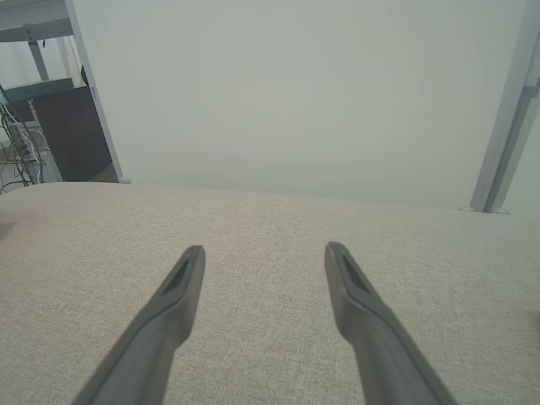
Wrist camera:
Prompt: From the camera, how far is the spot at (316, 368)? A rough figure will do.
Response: approximately 19 cm

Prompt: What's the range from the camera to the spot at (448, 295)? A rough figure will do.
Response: approximately 25 cm

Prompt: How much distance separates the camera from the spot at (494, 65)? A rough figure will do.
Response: approximately 57 cm

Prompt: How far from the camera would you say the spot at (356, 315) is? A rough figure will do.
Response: approximately 8 cm

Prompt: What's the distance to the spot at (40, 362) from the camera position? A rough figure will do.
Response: approximately 20 cm

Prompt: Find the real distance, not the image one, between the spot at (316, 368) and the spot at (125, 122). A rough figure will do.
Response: approximately 88 cm

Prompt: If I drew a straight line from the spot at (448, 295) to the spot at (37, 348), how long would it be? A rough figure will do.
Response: approximately 33 cm

